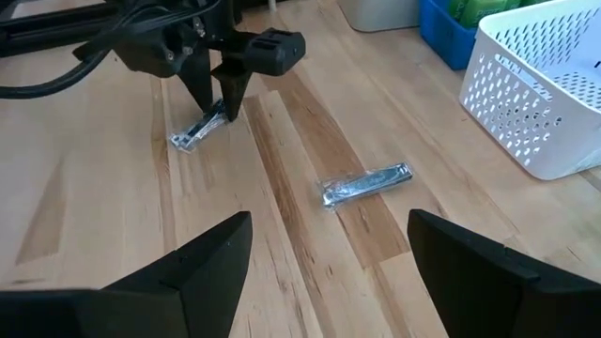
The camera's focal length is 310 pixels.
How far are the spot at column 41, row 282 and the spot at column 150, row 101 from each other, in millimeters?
~211 millimeters

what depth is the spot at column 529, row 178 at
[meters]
~0.27 meters

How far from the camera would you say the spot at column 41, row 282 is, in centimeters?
~23 centimeters

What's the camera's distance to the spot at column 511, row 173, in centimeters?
~28 centimeters

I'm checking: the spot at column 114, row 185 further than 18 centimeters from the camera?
Yes

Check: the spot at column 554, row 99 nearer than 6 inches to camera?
No

